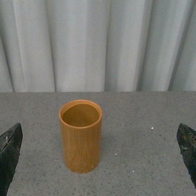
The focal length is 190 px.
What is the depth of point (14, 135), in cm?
9.0
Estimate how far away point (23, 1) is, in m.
0.48
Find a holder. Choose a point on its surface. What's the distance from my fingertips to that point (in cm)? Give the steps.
Where the fingertips would meet: pixel (95, 128), depth: about 10.0 cm
Holder: pixel (80, 135), depth: about 32.8 cm
Ahead = object depth - fingertip depth = 32.8 - 10.0 = 22.8 cm
Right of the fingertips: about -0.8 cm
Down from the fingertips: about 6.5 cm
Distance = sqrt(ahead^2 + right^2 + down^2) = sqrt(22.8^2 + (-0.8)^2 + 6.5^2) = 23.7 cm
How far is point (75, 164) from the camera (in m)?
0.37
